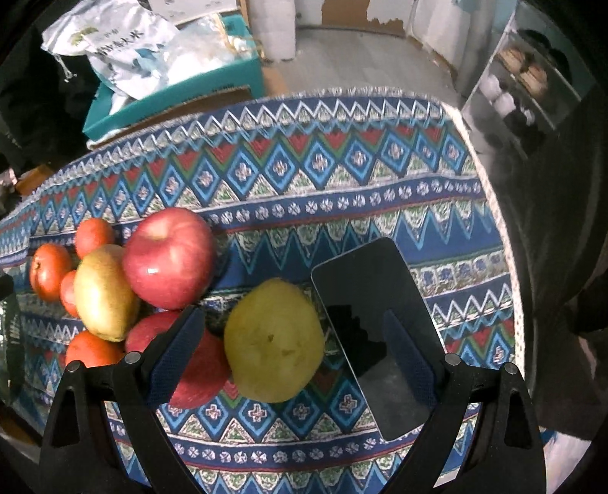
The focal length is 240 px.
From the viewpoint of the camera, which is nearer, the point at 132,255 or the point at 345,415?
the point at 132,255

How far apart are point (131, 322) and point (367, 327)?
0.180 m

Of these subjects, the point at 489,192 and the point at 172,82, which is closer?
the point at 489,192

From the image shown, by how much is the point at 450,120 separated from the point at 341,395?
298 mm

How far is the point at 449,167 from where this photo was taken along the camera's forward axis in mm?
191

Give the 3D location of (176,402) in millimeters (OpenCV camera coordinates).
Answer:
(-75, 94, 104)

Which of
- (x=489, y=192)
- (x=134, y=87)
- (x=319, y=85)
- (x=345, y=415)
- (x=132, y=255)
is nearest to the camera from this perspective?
(x=132, y=255)

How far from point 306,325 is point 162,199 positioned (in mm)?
183

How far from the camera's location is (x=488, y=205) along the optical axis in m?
0.179

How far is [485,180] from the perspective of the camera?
0.188 metres

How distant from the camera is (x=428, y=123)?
0.202 m

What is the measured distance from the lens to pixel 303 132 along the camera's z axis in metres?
0.206

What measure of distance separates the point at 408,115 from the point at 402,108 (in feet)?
0.036

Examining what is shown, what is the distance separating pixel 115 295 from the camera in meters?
0.124

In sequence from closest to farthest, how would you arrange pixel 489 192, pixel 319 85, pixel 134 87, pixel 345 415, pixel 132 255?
pixel 132 255 → pixel 345 415 → pixel 489 192 → pixel 134 87 → pixel 319 85

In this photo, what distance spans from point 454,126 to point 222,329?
31.4 centimetres

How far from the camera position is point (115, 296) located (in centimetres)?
12.4

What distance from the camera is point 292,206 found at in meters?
0.202

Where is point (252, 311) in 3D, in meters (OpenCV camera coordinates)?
(-0.029, 0.036, 0.127)

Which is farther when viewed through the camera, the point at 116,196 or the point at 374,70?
the point at 374,70

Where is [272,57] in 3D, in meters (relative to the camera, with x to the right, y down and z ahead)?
(-0.130, -0.843, 0.792)

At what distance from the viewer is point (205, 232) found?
15.0 centimetres

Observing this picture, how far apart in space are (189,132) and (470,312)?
313 mm
